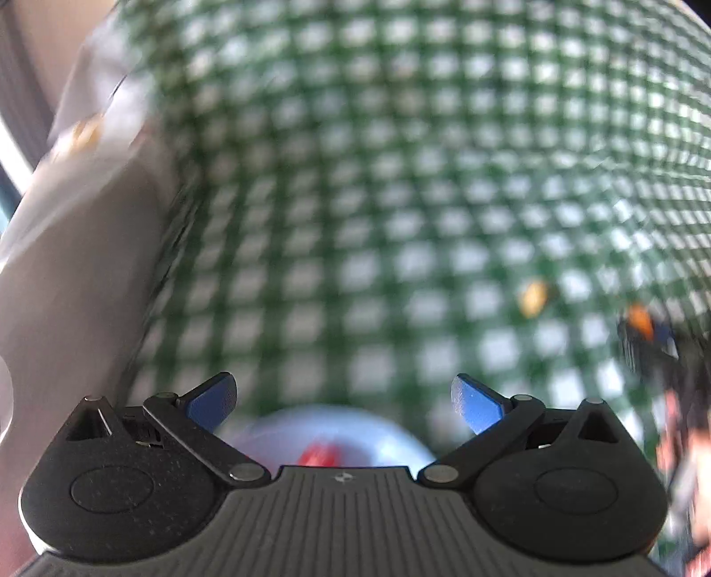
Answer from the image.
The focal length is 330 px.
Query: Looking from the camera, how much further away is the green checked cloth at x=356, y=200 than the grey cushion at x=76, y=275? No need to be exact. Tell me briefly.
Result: Around 0.18 m, I think.
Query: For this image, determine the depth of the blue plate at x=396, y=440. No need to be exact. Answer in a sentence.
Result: I'd estimate 0.22 m.
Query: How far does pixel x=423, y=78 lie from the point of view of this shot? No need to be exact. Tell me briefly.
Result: 0.40 m or so.
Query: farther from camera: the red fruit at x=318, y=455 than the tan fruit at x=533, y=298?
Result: no
